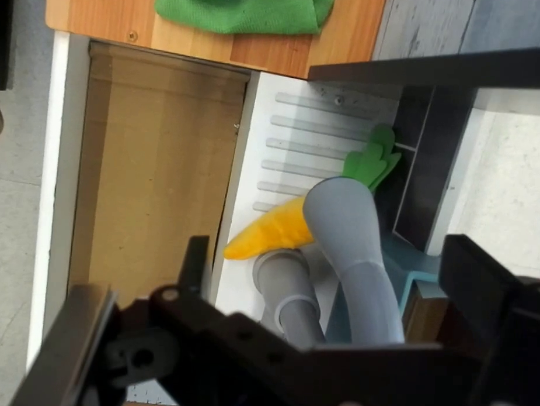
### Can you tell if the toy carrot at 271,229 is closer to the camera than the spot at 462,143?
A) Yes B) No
B

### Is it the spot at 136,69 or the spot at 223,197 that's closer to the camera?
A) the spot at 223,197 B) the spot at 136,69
B

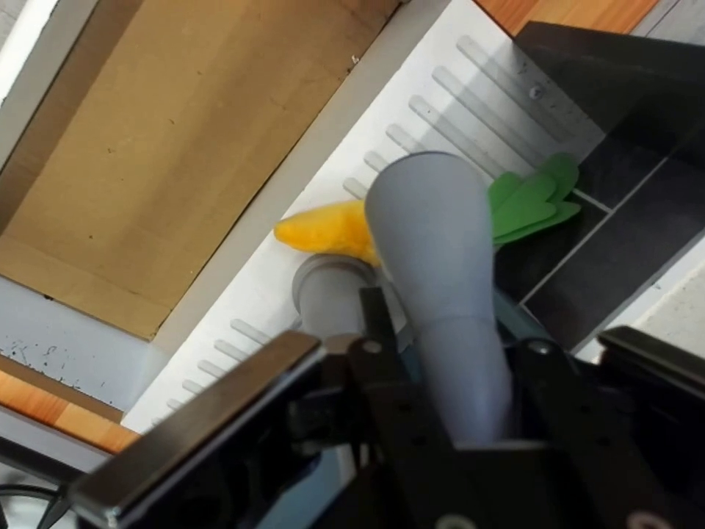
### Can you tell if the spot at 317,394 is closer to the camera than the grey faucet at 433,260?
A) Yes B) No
A

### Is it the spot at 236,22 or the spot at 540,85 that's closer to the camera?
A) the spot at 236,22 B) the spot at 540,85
B

